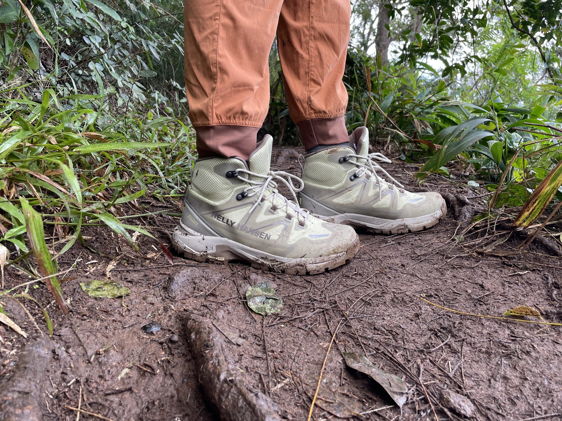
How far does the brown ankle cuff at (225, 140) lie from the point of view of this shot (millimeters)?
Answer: About 699 mm.
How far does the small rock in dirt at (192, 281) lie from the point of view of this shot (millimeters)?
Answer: About 658 mm.
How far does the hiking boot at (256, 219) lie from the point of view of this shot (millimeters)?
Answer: About 738 mm.
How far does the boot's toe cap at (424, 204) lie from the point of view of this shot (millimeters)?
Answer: About 921 mm.
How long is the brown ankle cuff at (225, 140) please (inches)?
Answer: About 3.3 in.
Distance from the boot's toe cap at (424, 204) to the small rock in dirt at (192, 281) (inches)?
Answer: Roughly 18.4 in.
